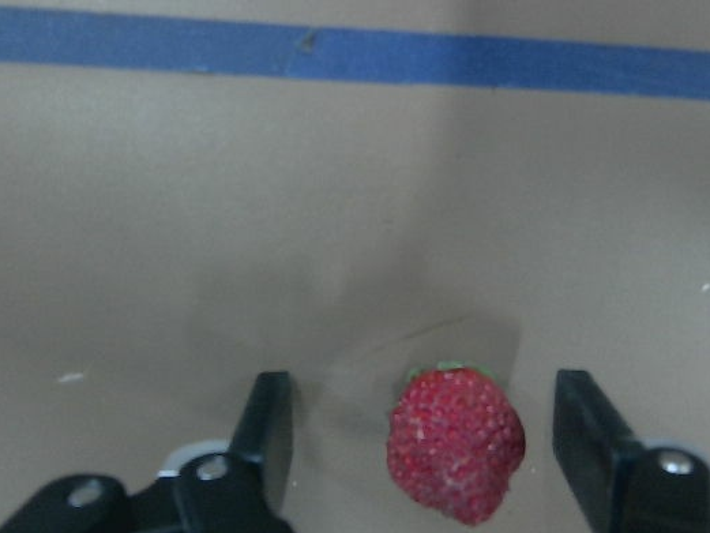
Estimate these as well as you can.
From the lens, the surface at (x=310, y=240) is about 13.8 centimeters away.
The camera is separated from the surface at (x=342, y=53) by 12.4 centimeters.
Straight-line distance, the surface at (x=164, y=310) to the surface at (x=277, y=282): 2.5 centimeters.
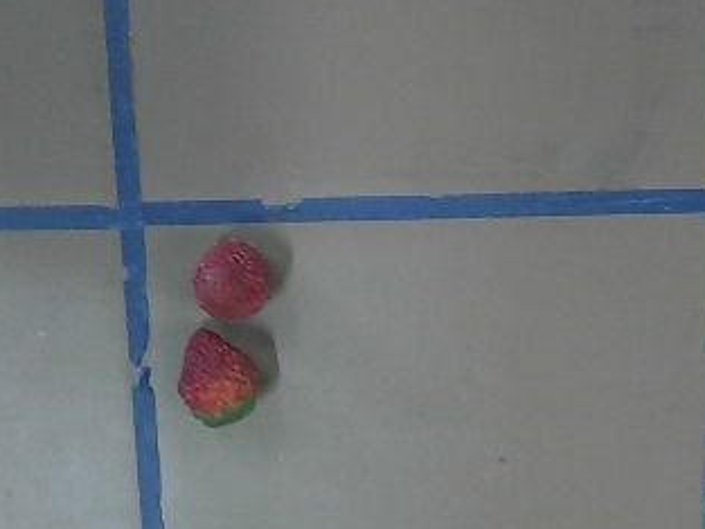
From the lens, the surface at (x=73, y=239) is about 43.6 centimeters away.
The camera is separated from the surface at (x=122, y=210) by 43.3 centimeters.
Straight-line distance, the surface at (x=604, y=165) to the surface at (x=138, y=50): 19.1 centimeters.
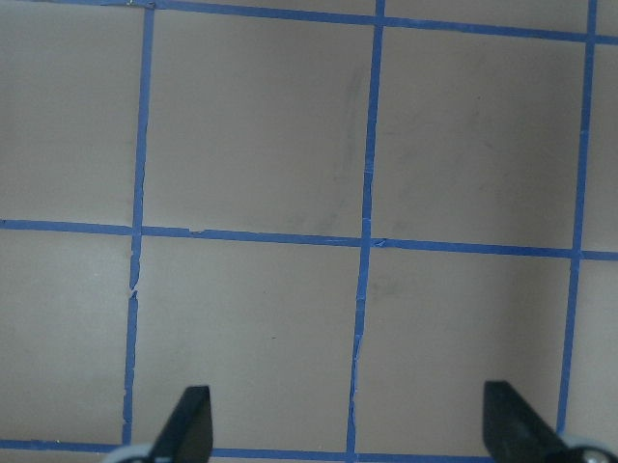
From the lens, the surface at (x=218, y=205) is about 47.3 centimeters away.
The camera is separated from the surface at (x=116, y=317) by 47.3 centimeters.
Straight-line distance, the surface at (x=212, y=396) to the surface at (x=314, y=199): 23.9 centimeters.
